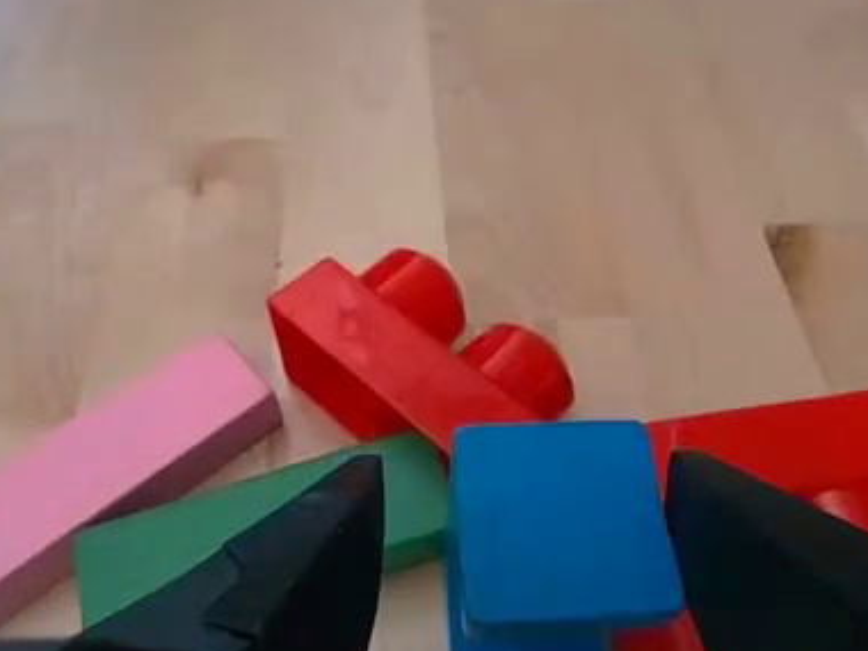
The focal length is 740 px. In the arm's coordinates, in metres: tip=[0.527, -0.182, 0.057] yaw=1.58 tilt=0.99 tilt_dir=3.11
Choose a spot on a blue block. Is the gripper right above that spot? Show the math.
Blue block: pixel (551, 535)
Going straight down, the gripper lands at: (521, 500)
Error right in the picture ≈ 0.004 m
Error up in the picture ≈ -0.007 m
Picture right, in the arm's axes = (cos(yaw), sin(yaw)) = (cos(1.58), sin(1.58)) = (-0.009, 1.000)
Picture up, in the arm's axes = (-sin(yaw), cos(yaw)) = (-1.000, -0.009)
Move = error right * picture right + error up * picture up = 0.004 * (-0.009, 1.000) + (-0.007) * (-1.000, -0.009) = (0.007, 0.004) m
Target = tip + move = (0.527, -0.182) + (0.007, 0.004) = (0.534, -0.178) m
Length of the move = sqrt(0.007^2 + 0.004^2) = 0.008 m
Lined up (within 0.02 m)? 0.008 < 0.02, so yes
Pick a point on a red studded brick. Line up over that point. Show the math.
Red studded brick: pixel (403, 352)
Going straight down, the gripper lands at: (521, 500)
Error right in the picture ≈ -0.019 m
Error up in the picture ≈ 0.044 m
Picture right, in the arm's axes = (cos(yaw), sin(yaw)) = (cos(1.58), sin(1.58)) = (-0.009, 1.000)
Picture up, in the arm's axes = (-sin(yaw), cos(yaw)) = (-1.000, -0.009)
Move = error right * picture right + error up * picture up = -0.019 * (-0.009, 1.000) + 0.044 * (-1.000, -0.009) = (-0.044, -0.019) m
Target = tip + move = (0.527, -0.182) + (-0.044, -0.019) = (0.483, -0.201) m
Length of the move = sqrt((-0.044)^2 + (-0.019)^2) = 0.048 m
Lined up before moving (within 0.02 m)? 0.048 >= 0.02, so no
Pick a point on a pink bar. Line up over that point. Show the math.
Pink bar: pixel (94, 478)
Going straight down, the gripper lands at: (521, 500)
Error right in the picture ≈ -0.083 m
Error up in the picture ≈ 0.024 m
Picture right, in the arm's axes = (cos(yaw), sin(yaw)) = (cos(1.58), sin(1.58)) = (-0.009, 1.000)
Picture up, in the arm's axes = (-sin(yaw), cos(yaw)) = (-1.000, -0.009)
Move = error right * picture right + error up * picture up = -0.083 * (-0.009, 1.000) + 0.024 * (-1.000, -0.009) = (-0.023, -0.083) m
Target = tip + move = (0.527, -0.182) + (-0.023, -0.083) = (0.504, -0.265) m
Length of the move = sqrt((-0.023)^2 + (-0.083)^2) = 0.086 m
Lined up before moving (within 0.02 m)? 0.086 >= 0.02, so no
